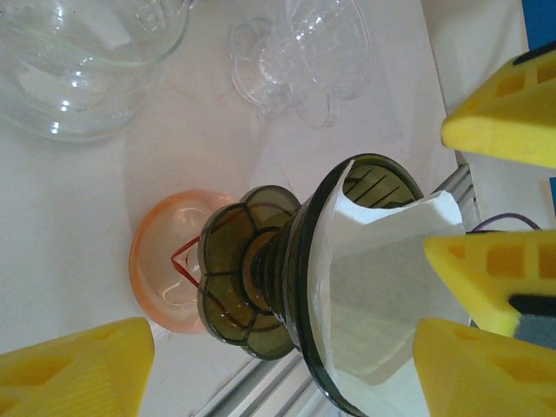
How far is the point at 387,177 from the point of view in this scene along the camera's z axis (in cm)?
16.0

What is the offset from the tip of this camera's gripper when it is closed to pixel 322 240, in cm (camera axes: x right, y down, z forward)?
(1.3, -2.4, 1.8)

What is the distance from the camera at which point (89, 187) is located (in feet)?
0.715

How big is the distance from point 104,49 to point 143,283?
0.161 meters

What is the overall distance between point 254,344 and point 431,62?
1.941ft

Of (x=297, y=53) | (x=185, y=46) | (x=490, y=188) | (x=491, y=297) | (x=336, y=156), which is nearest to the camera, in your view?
(x=491, y=297)

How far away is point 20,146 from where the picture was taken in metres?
0.195

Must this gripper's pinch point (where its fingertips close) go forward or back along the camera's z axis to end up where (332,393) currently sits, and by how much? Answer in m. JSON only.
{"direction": "forward", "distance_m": 0.021}

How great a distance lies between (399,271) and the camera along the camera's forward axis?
170 millimetres

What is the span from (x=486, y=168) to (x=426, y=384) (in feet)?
2.273

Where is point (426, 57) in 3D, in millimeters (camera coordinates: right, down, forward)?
(254, -258, 581)

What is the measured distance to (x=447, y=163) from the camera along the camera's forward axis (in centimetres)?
61.2

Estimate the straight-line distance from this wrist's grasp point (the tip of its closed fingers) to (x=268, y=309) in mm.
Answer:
101

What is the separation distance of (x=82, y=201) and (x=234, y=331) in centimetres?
12.7

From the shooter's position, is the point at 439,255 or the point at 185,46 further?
the point at 185,46

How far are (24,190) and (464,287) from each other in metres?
0.226

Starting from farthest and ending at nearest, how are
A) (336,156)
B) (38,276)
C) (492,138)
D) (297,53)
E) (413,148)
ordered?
(413,148), (336,156), (297,53), (38,276), (492,138)

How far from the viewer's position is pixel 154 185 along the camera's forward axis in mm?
247

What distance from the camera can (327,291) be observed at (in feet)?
0.360

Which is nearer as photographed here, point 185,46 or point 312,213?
point 312,213

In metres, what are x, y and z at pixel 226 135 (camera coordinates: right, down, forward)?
(-0.045, -0.062, 0.292)

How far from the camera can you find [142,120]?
24.3 centimetres

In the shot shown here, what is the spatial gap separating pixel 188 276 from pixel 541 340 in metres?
0.141

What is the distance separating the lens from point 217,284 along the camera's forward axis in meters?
0.174

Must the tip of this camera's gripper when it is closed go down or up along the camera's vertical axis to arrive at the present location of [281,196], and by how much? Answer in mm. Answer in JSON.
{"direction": "up", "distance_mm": 42}

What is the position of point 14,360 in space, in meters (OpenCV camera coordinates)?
(-0.053, 0.031, 0.068)
